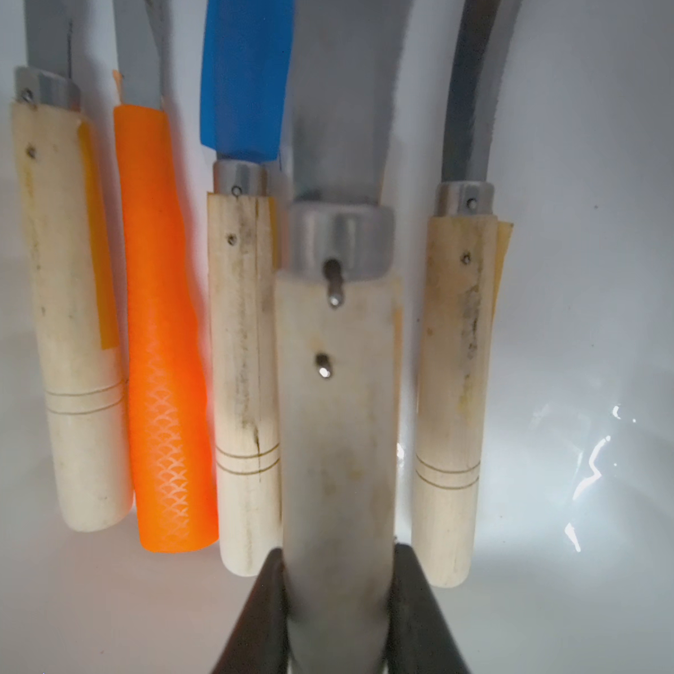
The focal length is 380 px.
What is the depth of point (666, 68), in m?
0.111
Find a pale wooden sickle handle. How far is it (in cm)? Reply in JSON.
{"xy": [64, 226], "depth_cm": 11.3}
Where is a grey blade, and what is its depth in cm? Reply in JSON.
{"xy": [49, 26], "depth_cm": 10.6}
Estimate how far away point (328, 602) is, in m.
0.065
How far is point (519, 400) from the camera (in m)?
0.142
